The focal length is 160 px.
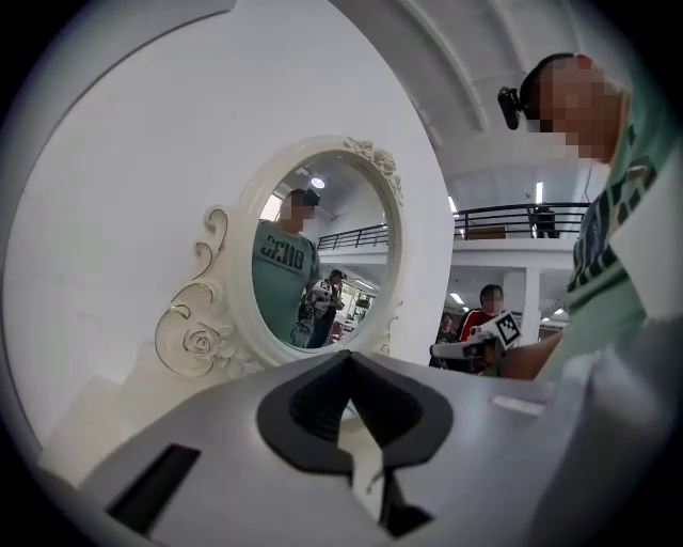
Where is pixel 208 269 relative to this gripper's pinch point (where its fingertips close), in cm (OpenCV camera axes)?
(-23.9, -5.8, 11.9)

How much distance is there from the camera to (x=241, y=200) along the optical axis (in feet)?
0.806

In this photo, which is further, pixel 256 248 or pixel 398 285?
pixel 398 285

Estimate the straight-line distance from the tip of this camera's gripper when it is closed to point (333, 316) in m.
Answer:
0.348

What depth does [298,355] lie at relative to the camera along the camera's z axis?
0.341 metres

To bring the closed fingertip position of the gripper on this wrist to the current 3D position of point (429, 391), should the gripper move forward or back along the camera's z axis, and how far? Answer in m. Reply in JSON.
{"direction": "back", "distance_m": 0.053}

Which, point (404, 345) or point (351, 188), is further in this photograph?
point (404, 345)

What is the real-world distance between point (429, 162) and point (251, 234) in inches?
43.83

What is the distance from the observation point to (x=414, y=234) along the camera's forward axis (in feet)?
2.178

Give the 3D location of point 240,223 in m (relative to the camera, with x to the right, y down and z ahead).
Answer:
(-0.180, -0.085, 0.248)

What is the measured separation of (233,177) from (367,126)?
49.9 centimetres

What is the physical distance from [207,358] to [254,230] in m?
0.254

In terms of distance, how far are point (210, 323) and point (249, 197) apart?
0.775 ft

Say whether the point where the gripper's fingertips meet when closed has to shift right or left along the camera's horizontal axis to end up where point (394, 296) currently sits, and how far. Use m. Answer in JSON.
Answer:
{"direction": "right", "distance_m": 0.169}

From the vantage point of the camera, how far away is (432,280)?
86.3 centimetres

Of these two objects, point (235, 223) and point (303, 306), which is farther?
point (303, 306)

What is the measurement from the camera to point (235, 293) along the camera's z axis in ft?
0.835

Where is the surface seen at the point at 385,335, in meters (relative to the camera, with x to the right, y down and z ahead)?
(0.150, 0.227, 0.544)

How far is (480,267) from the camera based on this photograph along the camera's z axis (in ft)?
7.951

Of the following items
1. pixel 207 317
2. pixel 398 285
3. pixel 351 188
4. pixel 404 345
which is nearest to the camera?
pixel 207 317

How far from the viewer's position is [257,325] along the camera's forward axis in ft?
0.915

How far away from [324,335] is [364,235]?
331 millimetres

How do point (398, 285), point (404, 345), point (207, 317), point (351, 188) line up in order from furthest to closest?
point (404, 345) → point (398, 285) → point (351, 188) → point (207, 317)

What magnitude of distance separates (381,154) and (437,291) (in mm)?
848

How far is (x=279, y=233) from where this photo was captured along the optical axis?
33.9 cm

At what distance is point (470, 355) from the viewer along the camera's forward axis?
23.6 centimetres

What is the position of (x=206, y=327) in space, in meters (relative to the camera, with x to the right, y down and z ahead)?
(-0.240, 0.096, 0.225)
